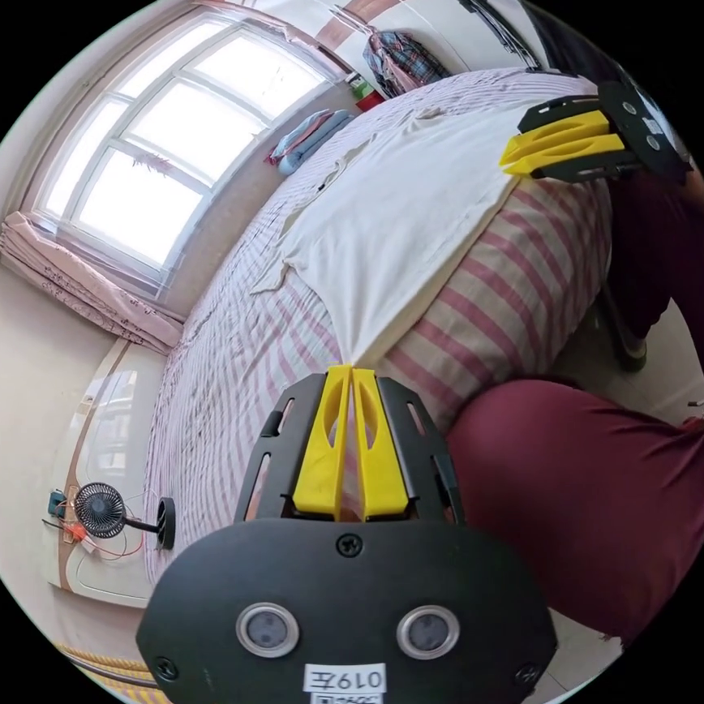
Quick one: depth of the spot at pixel (217, 346)?
=> 72 centimeters
Which has the lower depth value, the spot at pixel (256, 300) or the spot at pixel (148, 478)?
=> the spot at pixel (256, 300)
does the camera sit more than 430 centimeters from the spot at pixel (271, 176)
(Y/N)
=> N
